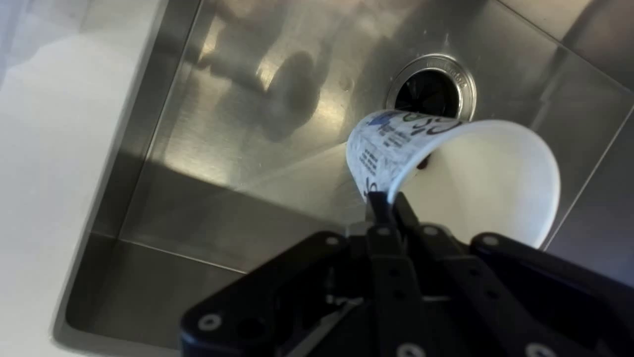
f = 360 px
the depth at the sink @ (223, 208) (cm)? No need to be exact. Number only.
43
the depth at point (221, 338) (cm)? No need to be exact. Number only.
8
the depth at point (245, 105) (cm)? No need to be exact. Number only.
40
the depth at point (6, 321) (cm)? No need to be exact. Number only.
24
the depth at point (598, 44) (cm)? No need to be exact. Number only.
47
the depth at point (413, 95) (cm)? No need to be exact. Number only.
45
